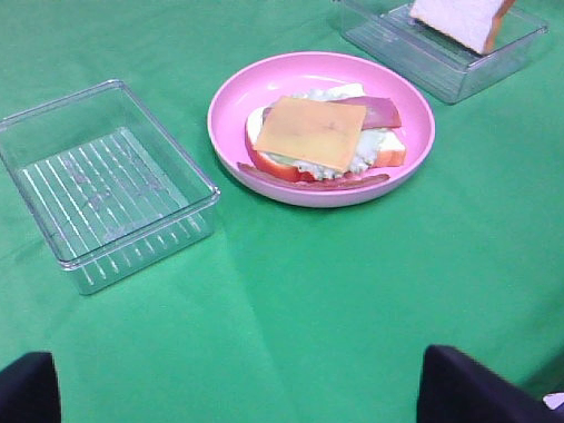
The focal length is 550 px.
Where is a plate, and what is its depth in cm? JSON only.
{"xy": [275, 77], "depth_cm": 57.7}
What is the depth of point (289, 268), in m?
0.441
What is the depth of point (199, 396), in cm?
37.4
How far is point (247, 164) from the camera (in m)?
0.510
